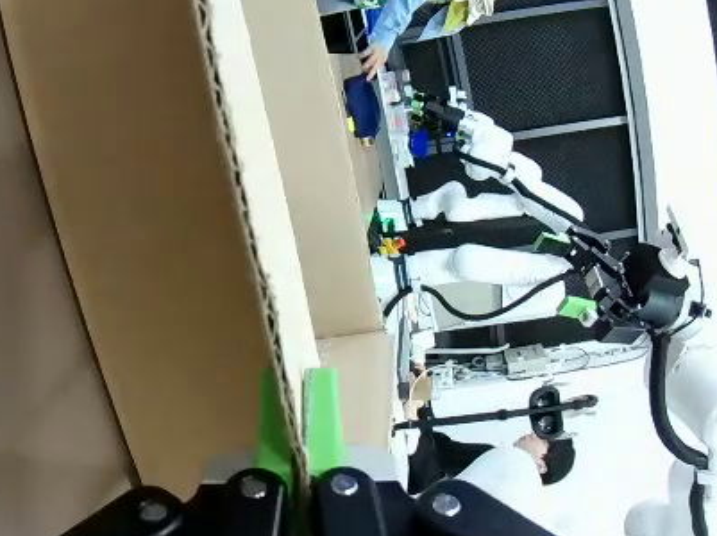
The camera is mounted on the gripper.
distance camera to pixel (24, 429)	0.21m.
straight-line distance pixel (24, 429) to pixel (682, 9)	4.92m.
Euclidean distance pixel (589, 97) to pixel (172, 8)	4.69m.
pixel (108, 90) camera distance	0.21m.
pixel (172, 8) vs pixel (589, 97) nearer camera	Pixel (172, 8).
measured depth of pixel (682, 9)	4.01m.
